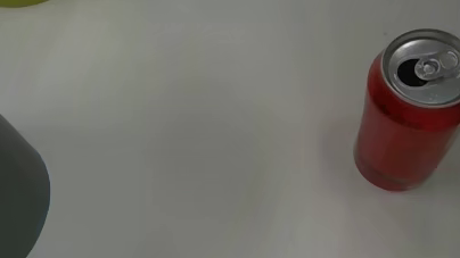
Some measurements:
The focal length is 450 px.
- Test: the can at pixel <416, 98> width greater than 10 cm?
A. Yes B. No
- B
